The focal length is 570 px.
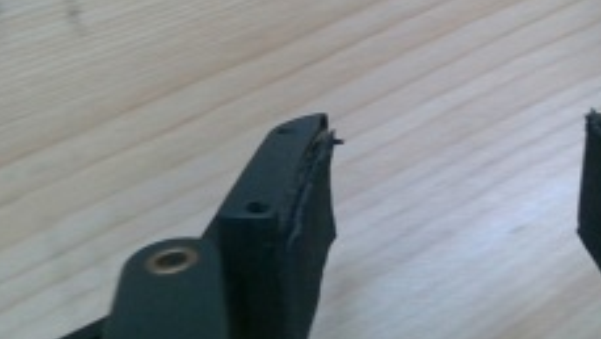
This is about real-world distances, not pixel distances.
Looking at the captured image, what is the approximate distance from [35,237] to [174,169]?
0.036 metres

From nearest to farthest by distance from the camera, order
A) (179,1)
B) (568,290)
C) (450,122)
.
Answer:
1. (568,290)
2. (450,122)
3. (179,1)

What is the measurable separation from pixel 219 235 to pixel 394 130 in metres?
0.091

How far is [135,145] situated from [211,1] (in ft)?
0.171

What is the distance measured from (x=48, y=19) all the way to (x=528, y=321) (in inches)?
6.41

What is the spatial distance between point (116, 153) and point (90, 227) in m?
0.021

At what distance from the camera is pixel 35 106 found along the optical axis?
172 mm

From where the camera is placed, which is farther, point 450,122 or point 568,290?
point 450,122

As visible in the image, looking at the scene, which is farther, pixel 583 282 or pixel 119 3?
pixel 119 3

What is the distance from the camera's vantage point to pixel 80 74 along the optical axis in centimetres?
17.6

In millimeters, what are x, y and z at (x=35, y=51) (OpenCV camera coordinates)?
(-77, -35, 180)

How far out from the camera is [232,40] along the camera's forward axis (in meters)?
0.175

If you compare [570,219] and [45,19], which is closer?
[570,219]

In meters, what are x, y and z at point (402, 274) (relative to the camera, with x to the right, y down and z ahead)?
(0.026, 0.026, 0.142)

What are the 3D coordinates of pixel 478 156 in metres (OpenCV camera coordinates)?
(0.049, -0.004, 0.152)

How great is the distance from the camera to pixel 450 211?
0.146 meters

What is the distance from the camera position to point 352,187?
0.152 metres

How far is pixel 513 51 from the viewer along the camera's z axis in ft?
0.537

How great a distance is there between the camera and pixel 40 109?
0.563 feet

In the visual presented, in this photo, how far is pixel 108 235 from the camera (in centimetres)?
15.4

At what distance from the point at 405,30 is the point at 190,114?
0.068 metres

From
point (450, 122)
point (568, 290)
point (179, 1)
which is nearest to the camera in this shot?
point (568, 290)

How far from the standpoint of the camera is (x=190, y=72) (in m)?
0.172
